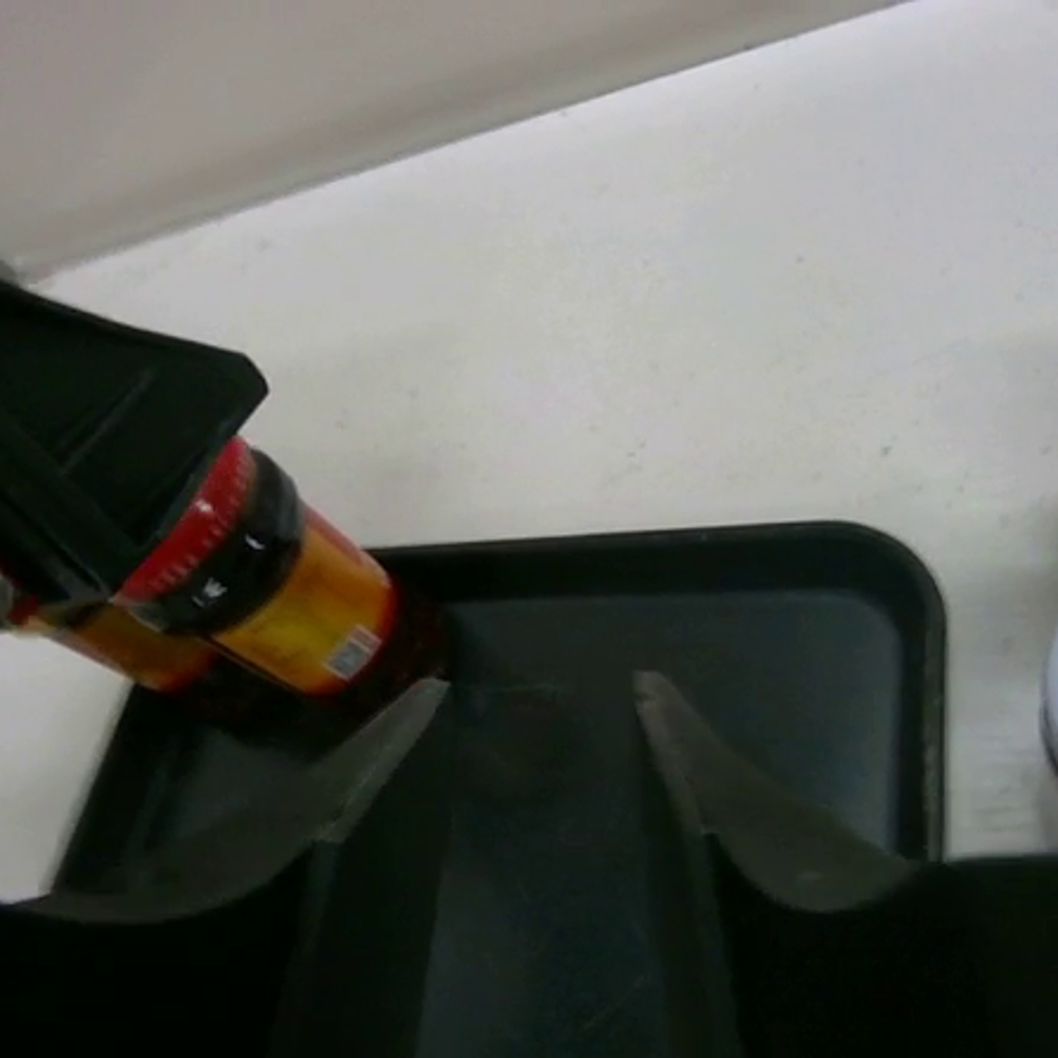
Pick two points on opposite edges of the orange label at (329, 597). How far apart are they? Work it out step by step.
True size ≈ 5.4 cm
Opposite edges: (273, 676), (363, 551)
Size in pixels = sqrt((363 - 273)^2 + (676 - 551)^2) = 154 px
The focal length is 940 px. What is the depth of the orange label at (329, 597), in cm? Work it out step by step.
Depth = focal length * true size / size in pixels = 940 * 5.4 / 154 = 33.0 cm
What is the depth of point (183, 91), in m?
0.603
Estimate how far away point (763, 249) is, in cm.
41.5
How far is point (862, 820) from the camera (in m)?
0.282
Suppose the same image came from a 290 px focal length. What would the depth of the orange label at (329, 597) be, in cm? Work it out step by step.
Depth = focal length * true size / size in pixels = 290 * 5.4 / 154 = 10.2 cm
